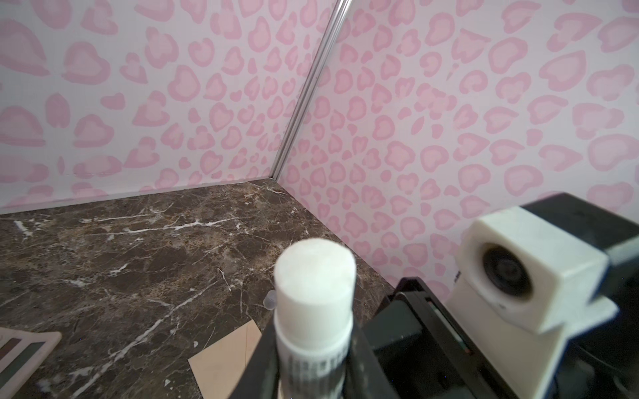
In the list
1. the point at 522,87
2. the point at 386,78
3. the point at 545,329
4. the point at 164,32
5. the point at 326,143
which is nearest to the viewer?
the point at 545,329

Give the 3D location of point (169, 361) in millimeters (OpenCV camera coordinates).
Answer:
(-47, 50, 74)

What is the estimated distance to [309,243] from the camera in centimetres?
7.3

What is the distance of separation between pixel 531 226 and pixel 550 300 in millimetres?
23

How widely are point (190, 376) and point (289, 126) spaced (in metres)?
0.725

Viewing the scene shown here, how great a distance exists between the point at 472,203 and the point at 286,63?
654 millimetres

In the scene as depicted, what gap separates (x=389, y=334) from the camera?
0.124 metres

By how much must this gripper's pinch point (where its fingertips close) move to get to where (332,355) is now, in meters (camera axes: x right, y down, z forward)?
(0.007, -0.007, -0.027)

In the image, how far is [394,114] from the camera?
0.679 meters

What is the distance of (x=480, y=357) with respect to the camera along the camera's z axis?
10.7 cm

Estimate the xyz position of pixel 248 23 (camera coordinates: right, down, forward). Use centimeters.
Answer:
(-14.7, -38.8, 53.0)

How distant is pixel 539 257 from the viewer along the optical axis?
0.071 meters

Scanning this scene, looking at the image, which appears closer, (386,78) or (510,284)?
(510,284)

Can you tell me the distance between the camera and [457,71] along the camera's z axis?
0.586 meters

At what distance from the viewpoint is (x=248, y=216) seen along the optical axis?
0.631 m

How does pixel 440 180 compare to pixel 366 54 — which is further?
pixel 366 54

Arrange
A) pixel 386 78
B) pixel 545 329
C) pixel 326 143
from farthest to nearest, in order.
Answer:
pixel 326 143 > pixel 386 78 > pixel 545 329

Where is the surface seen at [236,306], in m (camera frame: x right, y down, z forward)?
(-0.138, 0.185, 0.414)

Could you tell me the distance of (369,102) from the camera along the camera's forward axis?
2.332 feet

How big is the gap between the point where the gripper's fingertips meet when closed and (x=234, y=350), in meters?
0.334

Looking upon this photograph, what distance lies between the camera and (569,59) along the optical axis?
1.594 feet

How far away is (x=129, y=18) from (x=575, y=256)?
1.901 feet

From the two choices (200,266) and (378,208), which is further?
(378,208)

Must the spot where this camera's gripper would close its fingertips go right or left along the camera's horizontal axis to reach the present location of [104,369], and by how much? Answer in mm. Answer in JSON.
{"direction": "left", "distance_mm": 254}

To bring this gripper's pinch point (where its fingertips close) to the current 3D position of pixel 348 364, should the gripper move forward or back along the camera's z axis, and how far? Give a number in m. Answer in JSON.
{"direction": "back", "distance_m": 0.022}

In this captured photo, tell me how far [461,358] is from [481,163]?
670mm
